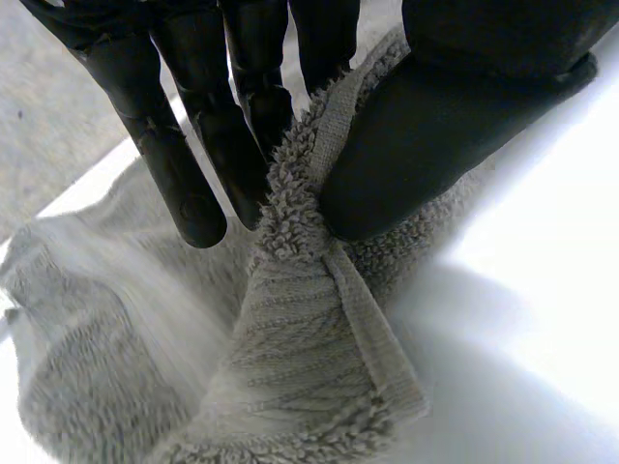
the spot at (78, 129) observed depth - 51.7 centimeters
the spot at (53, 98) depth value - 49.1 centimeters
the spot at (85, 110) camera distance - 51.6 centimeters
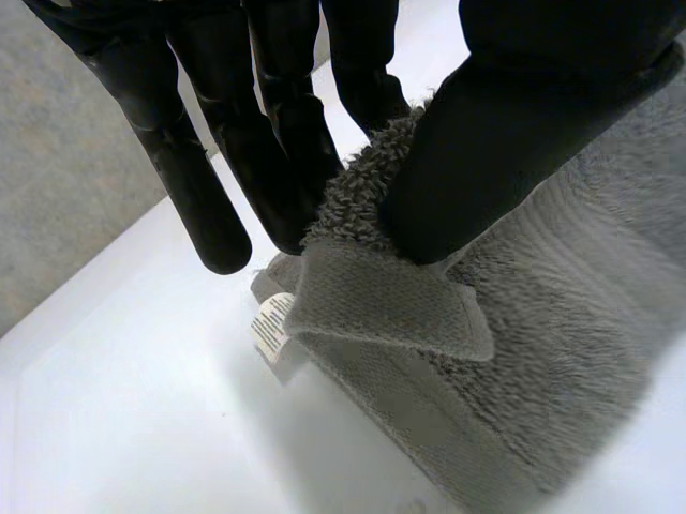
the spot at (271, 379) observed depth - 25.2 centimeters
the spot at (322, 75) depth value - 66.2 centimeters
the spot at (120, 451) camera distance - 27.5 centimeters
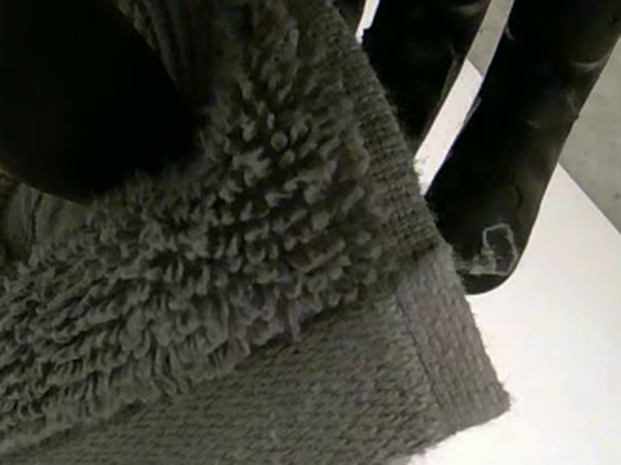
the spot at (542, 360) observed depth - 45.6 centimeters
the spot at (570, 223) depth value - 62.7 centimeters
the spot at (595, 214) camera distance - 68.2 centimeters
